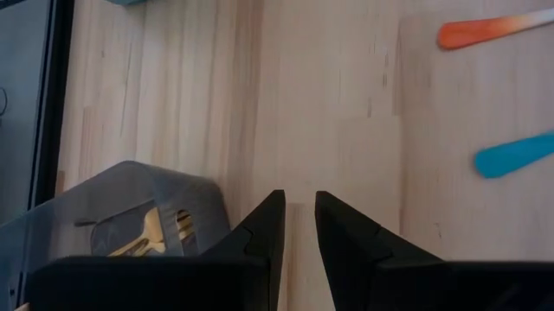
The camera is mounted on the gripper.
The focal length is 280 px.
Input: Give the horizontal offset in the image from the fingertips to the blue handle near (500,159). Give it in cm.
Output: Right by 12.4 centimeters.
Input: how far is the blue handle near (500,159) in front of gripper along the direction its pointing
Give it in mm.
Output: ~62 millimeters.
